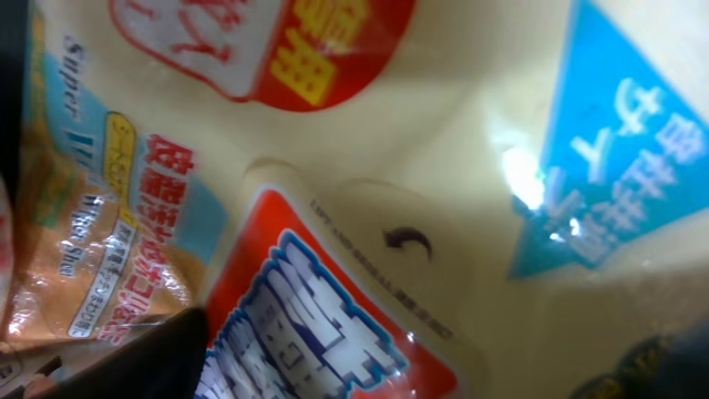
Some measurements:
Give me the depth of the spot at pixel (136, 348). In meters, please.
about 0.071 meters
